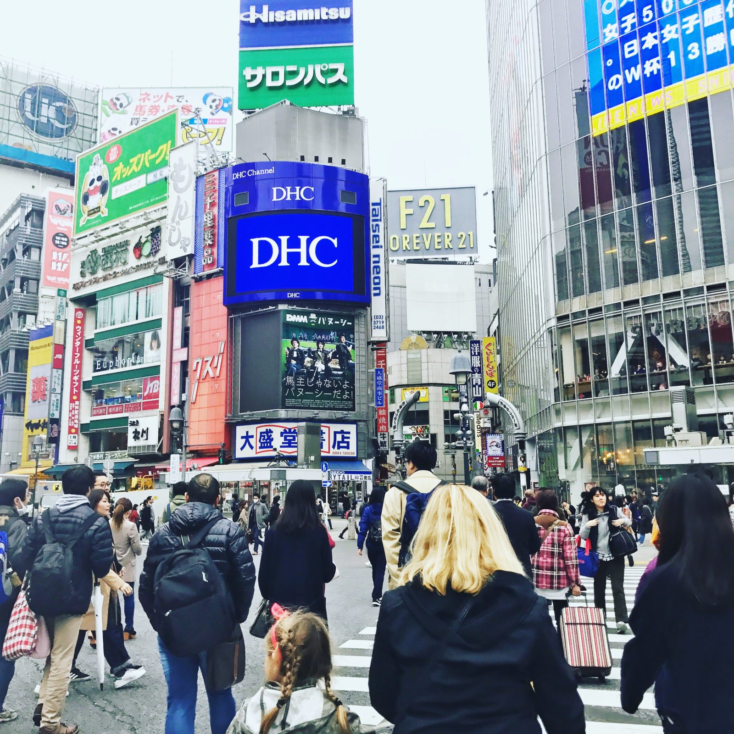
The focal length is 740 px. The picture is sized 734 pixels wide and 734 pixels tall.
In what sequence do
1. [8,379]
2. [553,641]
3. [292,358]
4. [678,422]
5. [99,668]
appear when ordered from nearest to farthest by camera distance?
[553,641], [99,668], [678,422], [292,358], [8,379]

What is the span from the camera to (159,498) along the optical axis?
34281mm

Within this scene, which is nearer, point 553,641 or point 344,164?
point 553,641

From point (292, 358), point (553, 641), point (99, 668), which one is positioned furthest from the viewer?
point (292, 358)

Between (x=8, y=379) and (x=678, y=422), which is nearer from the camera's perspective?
(x=678, y=422)

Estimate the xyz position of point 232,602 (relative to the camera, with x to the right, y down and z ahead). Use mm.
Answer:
(-866, 1520, 4766)

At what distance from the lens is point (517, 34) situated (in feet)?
147

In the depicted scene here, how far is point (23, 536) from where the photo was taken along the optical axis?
6.29 metres

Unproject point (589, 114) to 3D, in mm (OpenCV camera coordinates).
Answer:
(10689, -12098, 35438)

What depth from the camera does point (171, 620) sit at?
178 inches

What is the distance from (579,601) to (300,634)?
9.62 meters

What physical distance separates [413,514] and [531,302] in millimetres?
38970

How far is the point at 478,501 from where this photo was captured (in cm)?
264

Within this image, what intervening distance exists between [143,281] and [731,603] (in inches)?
2281

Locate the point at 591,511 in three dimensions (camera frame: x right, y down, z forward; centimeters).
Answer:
(285, 184, 938)

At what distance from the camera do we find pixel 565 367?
121 ft

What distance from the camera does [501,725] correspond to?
2379 mm

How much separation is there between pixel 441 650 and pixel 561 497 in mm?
35336

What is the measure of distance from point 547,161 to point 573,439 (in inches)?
555

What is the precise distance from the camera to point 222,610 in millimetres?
4625

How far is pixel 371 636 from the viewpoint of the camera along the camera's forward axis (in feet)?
32.1

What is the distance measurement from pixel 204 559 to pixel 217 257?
1926 inches

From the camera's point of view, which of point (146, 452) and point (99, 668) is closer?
point (99, 668)
